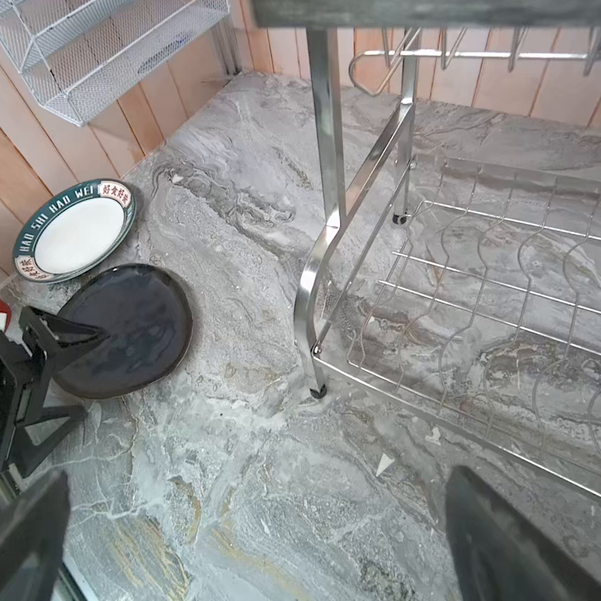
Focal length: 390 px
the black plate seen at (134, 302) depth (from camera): 48.6cm
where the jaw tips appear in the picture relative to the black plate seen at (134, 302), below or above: below
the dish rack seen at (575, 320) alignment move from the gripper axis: 30.3cm right, 11.4cm down
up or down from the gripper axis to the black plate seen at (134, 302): down
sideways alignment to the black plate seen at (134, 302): 14.7cm left
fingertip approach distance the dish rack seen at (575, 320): 23.6cm
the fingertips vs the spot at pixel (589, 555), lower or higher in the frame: higher
